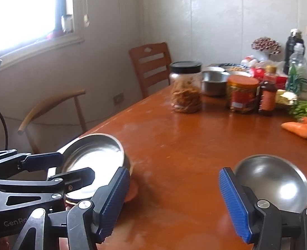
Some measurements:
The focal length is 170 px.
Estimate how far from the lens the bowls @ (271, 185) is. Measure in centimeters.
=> 20.0 cm
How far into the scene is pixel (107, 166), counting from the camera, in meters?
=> 0.289 m
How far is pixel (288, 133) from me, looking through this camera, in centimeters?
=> 35.2 cm
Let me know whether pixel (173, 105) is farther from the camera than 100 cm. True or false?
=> False
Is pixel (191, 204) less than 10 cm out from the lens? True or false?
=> False
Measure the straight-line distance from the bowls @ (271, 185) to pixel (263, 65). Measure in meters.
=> 0.605 m
